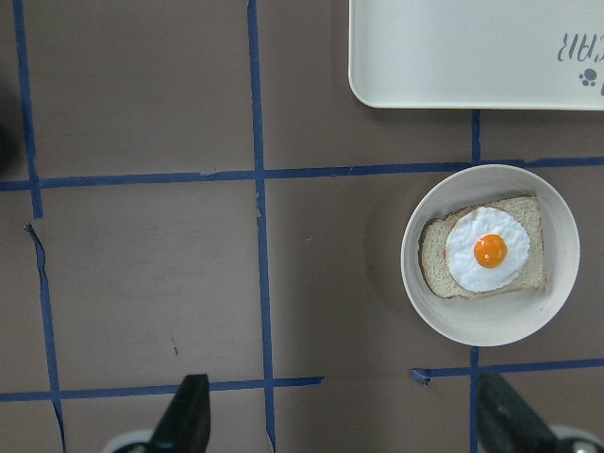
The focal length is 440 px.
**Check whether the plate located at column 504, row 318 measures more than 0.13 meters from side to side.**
yes

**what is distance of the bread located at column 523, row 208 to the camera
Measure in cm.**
47.6 centimeters

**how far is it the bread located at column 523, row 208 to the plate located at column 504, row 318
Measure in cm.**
12.7 centimeters

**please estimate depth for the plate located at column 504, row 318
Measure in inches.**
19.6 inches

